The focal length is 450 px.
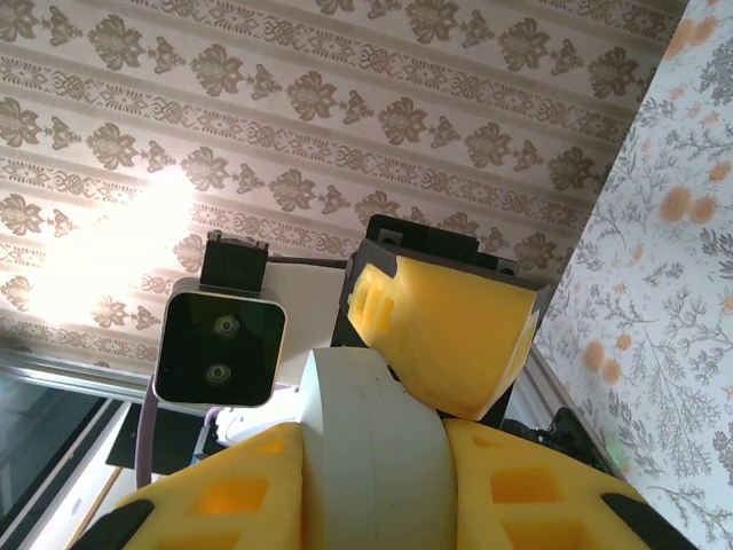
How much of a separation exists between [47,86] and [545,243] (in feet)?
2.58

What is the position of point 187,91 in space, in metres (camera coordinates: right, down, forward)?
(-0.261, -0.262, 0.633)

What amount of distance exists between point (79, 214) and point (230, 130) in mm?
284

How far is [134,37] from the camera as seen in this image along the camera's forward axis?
0.60 metres

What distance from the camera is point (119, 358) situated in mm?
810

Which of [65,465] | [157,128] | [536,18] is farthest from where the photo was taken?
[65,465]

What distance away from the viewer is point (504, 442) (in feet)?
0.26

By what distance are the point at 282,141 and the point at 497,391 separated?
0.64 meters

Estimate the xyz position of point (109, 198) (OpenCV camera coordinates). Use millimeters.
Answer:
(-406, -118, 692)

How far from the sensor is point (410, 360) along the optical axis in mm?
90

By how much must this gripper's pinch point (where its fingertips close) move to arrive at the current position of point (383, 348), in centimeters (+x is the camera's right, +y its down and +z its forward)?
(0.2, -1.9, 0.6)

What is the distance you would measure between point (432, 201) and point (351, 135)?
6.34 inches

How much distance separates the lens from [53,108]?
63.7cm

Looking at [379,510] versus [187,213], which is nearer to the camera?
[379,510]

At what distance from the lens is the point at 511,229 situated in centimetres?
72.8

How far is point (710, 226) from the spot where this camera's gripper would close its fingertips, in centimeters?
48.4

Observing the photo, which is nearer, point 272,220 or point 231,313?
point 231,313

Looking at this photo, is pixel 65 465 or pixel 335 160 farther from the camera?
pixel 65 465

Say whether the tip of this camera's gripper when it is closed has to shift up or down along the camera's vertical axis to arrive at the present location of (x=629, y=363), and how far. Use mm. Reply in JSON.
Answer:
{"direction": "down", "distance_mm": 65}

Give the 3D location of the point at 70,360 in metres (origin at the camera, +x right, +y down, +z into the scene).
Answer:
(-0.548, 0.157, 0.810)

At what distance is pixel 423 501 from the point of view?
2.79 inches

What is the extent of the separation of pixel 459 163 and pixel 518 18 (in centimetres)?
20.6

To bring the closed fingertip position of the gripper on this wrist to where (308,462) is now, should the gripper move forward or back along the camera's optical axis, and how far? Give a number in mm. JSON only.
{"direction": "back", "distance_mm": 17}

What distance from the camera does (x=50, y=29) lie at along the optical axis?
0.60 m

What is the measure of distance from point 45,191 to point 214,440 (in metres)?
0.52

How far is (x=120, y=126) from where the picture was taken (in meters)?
0.65

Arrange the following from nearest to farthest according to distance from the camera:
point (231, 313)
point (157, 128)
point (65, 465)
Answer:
1. point (231, 313)
2. point (157, 128)
3. point (65, 465)
